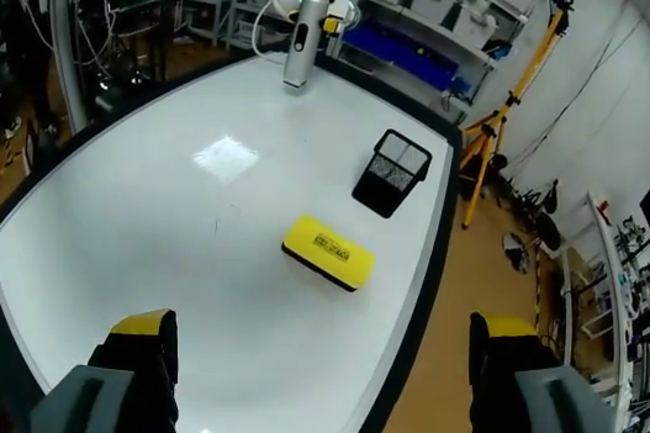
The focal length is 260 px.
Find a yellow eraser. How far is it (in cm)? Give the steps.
Position in the image: (332, 255)
Edge pixels: (290, 230), (368, 277)
Size in pixels = √((368 - 290)² + (277 - 230)²) = 91 px
Actual size ≈ 10.8 cm
Depth = focal length × actual size / size in pixels = 260 × 10.8 / 91 = 30.9 cm
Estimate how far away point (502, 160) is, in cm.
170.1
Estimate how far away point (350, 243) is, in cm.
31.6
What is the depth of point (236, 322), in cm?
24.7
